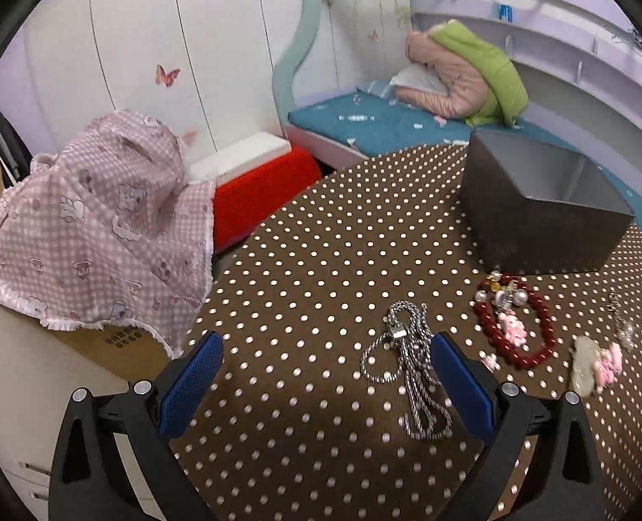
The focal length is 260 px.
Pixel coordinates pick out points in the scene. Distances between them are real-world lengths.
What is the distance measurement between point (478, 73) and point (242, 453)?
1.40 metres

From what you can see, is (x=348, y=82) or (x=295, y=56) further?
(x=348, y=82)

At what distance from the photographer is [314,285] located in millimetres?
171

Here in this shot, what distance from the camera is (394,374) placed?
12.4cm

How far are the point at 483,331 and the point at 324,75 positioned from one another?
1.55 metres

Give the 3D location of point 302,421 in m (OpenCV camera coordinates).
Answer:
(-0.010, 0.083, 0.115)

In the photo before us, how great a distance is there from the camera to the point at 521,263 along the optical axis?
0.14 metres

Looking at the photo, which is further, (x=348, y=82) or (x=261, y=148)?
(x=348, y=82)

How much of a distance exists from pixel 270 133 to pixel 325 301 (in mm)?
1371

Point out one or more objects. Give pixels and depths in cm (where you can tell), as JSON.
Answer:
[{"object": "pink checked cloth", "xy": [96, 226]}, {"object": "open dark grey box", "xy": [537, 214], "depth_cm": 10.7}, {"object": "round brown polka-dot table", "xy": [310, 285], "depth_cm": 17.1}, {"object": "silver chain necklace", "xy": [411, 369]}]

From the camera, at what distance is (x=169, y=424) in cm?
5.8

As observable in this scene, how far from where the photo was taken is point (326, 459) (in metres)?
0.10

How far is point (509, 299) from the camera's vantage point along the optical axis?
5.15 inches

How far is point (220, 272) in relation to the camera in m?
1.13

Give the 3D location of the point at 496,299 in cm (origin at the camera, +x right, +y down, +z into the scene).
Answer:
(11.0, 2.5, 13.4)

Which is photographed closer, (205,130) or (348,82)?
(205,130)

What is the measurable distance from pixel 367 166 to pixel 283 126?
1227mm

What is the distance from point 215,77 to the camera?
0.92 m
